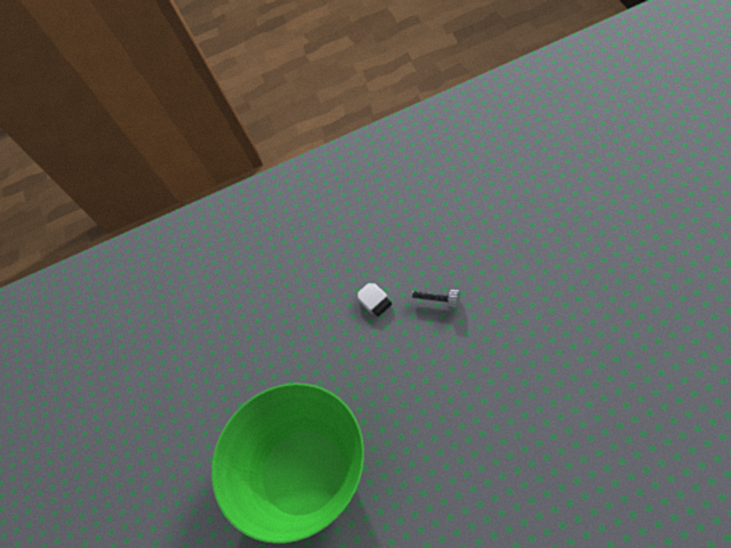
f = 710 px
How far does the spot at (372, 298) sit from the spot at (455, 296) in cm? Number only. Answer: 8.5
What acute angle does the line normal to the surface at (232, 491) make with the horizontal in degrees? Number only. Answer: 32
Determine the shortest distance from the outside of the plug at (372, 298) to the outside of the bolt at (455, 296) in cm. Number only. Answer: 2.2
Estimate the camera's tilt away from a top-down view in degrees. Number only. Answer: 33
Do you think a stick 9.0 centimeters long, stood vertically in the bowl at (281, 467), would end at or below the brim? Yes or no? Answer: no
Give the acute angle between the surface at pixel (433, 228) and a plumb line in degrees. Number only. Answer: 90
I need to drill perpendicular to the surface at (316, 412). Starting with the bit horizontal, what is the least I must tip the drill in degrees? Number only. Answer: 33
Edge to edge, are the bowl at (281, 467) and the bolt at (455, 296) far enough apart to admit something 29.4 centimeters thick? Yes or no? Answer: no
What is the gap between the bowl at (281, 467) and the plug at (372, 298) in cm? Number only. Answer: 10.7
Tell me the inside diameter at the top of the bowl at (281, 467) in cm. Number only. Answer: 13.5
